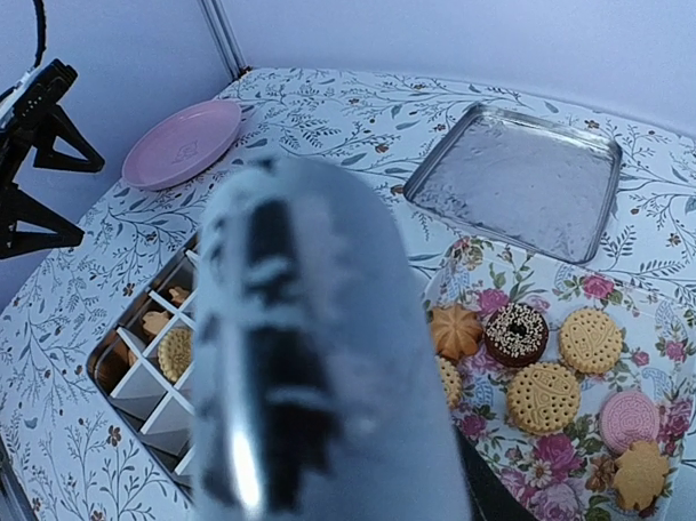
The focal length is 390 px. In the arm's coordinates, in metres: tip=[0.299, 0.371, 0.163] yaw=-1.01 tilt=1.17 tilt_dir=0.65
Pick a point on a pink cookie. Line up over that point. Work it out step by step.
Pink cookie: at (630, 417)
Where the gripper would land: (421, 488)
Offset right in the image ≈ 0.140 m
Offset up in the image ≈ 0.018 m
Image right, in the arm's axes = (cos(yaw), sin(yaw)) = (cos(-1.01), sin(-1.01)) = (0.532, -0.847)
Image up, in the arm's axes = (-sin(yaw), cos(yaw)) = (0.847, 0.532)
Move = offset right × image right + offset up × image up = 0.140 × (0.532, -0.847) + 0.018 × (0.847, 0.532) = (0.090, -0.109) m
Target = tip + move = (0.299, 0.371) + (0.090, -0.109) = (0.389, 0.262) m
Length of the move = √(0.090² + (-0.109)²) = 0.141 m
Lined up to begin with (within 0.02 m)? 0.141 ≥ 0.02, so no
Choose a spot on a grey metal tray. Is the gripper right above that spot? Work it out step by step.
Grey metal tray: at (518, 178)
Where the gripper would land: (421, 488)
Offset right in the image ≈ 0.123 m
Offset up in the image ≈ 0.256 m
Image right, in the arm's axes = (cos(yaw), sin(yaw)) = (cos(-1.01), sin(-1.01)) = (0.532, -0.847)
Image up, in the arm's axes = (-sin(yaw), cos(yaw)) = (0.847, 0.532)
Move = offset right × image right + offset up × image up = 0.123 × (0.532, -0.847) + 0.256 × (0.847, 0.532) = (0.282, 0.032) m
Target = tip + move = (0.299, 0.371) + (0.282, 0.032) = (0.581, 0.403) m
Length of the move = √(0.282² + 0.032²) = 0.284 m
Lined up (within 0.02 m)? 0.284 ≥ 0.02, so no
